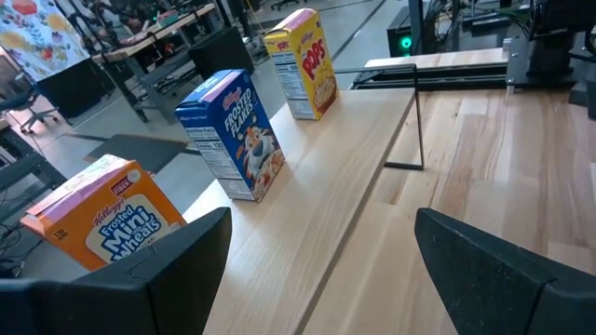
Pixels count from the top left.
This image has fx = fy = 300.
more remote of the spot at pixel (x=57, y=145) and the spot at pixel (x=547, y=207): spot at pixel (x=57, y=145)
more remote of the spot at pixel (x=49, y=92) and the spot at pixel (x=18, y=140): spot at pixel (x=49, y=92)
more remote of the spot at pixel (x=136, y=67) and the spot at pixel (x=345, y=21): spot at pixel (x=345, y=21)
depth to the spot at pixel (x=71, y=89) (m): 4.2
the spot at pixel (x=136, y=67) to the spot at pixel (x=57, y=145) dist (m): 1.9
